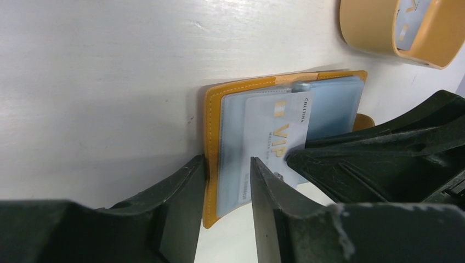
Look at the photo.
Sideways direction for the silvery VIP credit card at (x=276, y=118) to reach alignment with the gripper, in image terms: left.
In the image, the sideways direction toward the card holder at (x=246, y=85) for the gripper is right.
